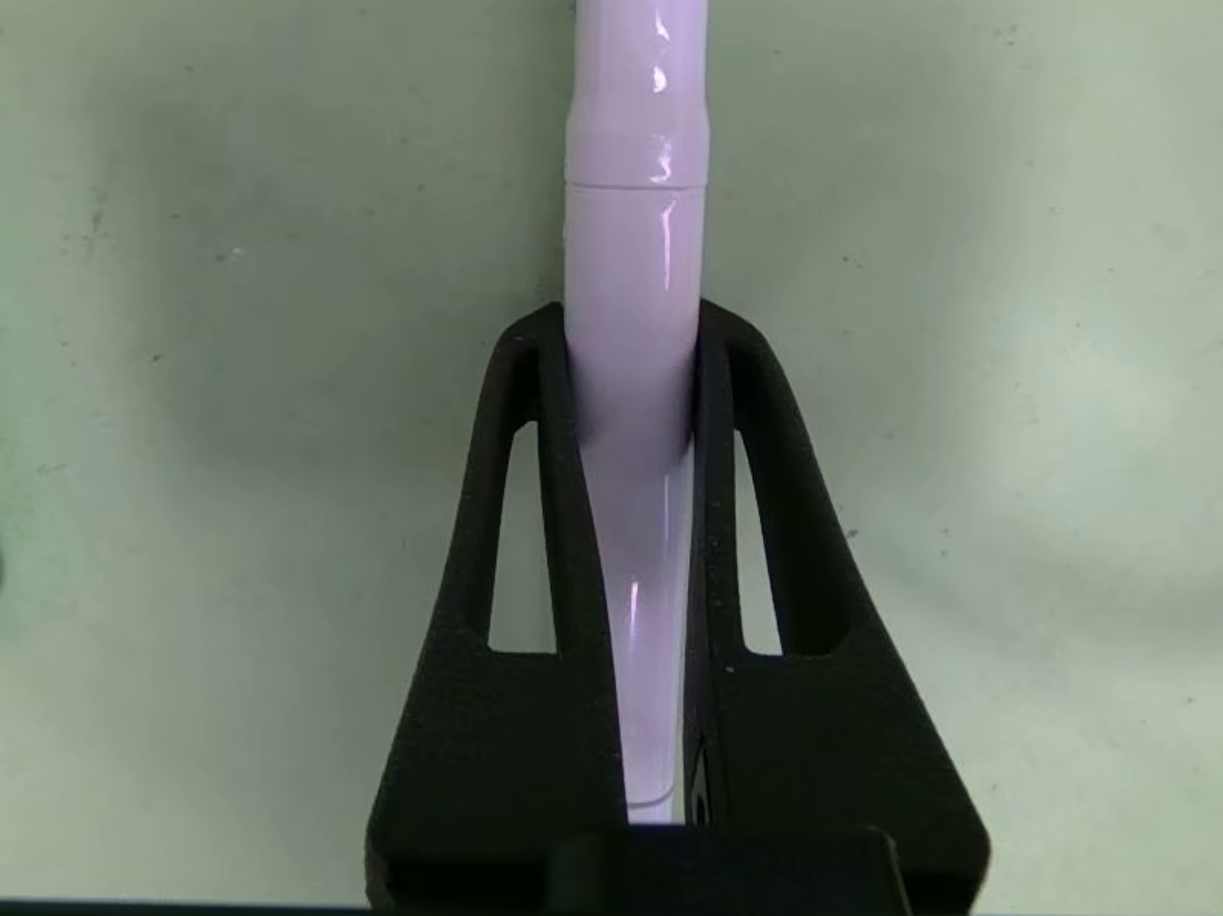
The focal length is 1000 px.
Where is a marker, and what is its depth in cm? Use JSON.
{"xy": [636, 127], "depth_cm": 13.5}
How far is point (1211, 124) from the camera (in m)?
0.123
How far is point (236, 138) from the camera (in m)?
0.120
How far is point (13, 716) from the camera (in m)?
0.143
